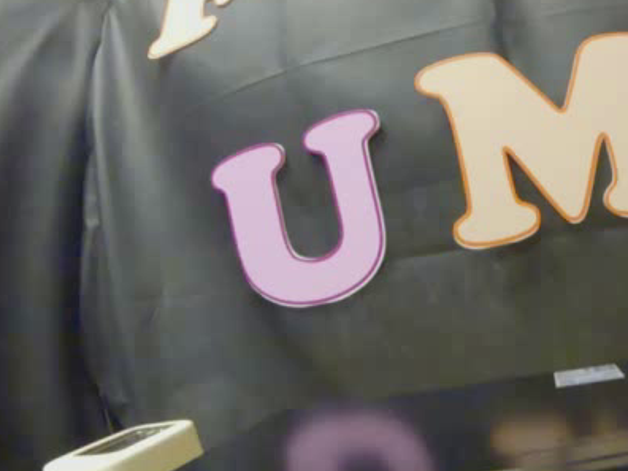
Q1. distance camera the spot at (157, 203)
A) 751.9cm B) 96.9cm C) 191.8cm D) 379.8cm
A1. B

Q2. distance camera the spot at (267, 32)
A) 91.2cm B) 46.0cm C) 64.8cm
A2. A

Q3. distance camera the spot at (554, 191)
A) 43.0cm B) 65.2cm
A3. B

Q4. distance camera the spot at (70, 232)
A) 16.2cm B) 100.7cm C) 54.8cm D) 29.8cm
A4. B

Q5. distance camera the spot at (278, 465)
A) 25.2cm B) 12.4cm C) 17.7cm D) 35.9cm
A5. A

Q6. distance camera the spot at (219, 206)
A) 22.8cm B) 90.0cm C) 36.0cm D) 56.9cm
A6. B

